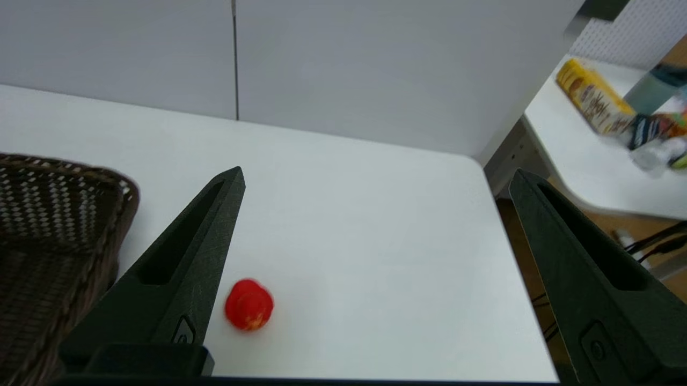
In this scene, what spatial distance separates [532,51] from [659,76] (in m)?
0.583

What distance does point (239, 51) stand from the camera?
1.534 feet

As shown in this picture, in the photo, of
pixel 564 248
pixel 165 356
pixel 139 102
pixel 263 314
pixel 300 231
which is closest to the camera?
pixel 165 356

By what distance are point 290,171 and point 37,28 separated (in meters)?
0.371

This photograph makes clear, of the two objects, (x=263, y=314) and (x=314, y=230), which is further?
(x=314, y=230)

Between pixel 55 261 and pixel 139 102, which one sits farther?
pixel 139 102

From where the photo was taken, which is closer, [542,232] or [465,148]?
[542,232]

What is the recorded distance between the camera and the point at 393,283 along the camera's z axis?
41.6 cm

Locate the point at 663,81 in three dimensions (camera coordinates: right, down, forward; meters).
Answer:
(0.714, -0.263, 0.782)

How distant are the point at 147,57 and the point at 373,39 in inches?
12.17

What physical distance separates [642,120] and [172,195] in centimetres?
95.9

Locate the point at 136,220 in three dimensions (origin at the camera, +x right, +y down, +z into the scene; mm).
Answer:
(-243, 27, 402)

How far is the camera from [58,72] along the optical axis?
0.495m

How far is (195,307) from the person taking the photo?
8.6 centimetres

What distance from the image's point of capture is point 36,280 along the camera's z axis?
0.330 metres

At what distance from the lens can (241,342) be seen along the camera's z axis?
33.6 centimetres

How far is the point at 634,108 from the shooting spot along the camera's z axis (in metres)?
0.833

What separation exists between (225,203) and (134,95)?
20.63 inches

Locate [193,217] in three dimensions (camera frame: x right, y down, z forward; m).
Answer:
(-0.043, 0.006, 0.098)

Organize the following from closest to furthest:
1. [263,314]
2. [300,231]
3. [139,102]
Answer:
[263,314]
[300,231]
[139,102]

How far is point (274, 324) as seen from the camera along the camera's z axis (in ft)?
1.163

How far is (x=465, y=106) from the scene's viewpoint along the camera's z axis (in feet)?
1.753

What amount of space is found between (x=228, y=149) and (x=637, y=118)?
2.896 ft
